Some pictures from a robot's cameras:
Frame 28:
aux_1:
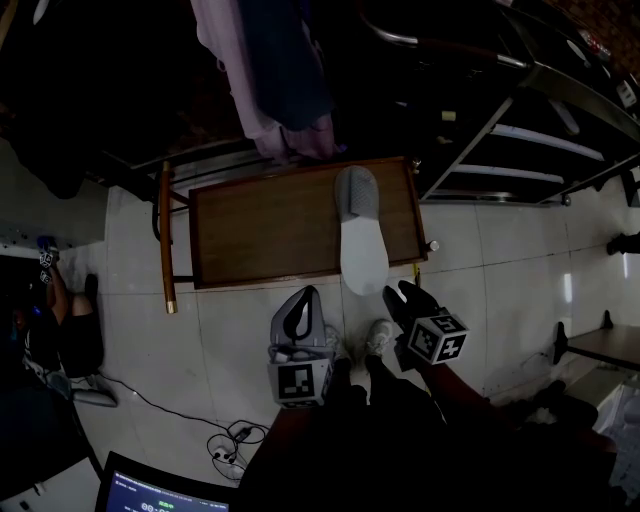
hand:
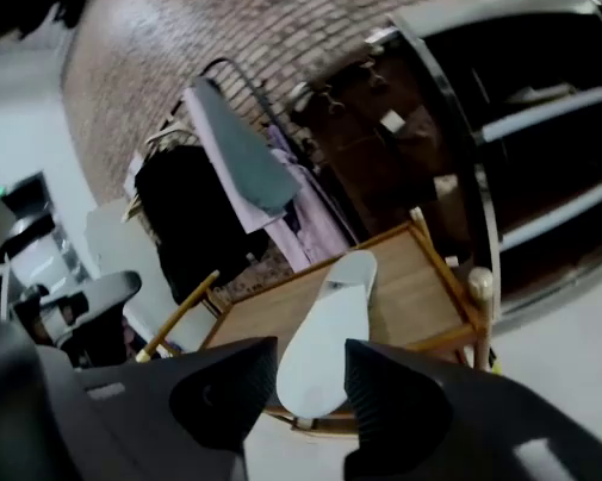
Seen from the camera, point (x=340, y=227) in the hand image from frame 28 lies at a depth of 55 centimetres.
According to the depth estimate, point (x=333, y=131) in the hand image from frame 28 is 38 centimetres from the camera.
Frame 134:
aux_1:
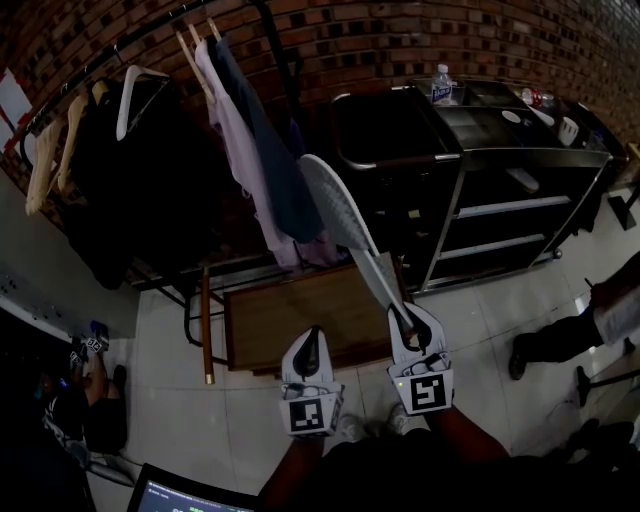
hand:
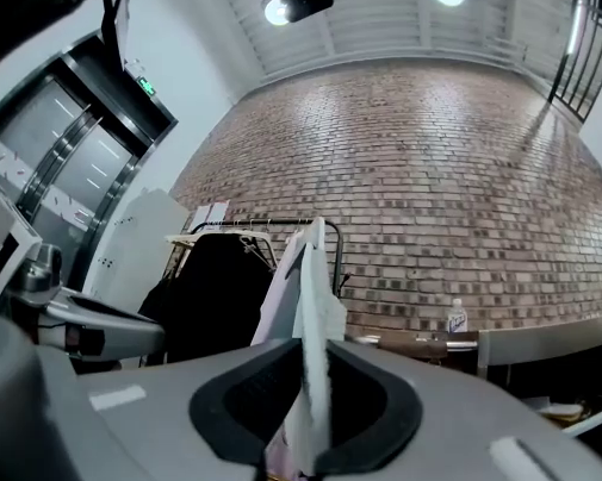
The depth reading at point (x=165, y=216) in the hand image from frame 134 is 146 centimetres.
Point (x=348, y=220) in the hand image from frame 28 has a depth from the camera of 59 centimetres.
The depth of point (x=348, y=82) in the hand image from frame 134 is 211 centimetres.
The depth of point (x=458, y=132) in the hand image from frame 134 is 106 centimetres.
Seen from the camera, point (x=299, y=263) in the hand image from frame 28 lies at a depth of 67 centimetres.
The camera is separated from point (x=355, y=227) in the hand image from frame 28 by 59 centimetres.
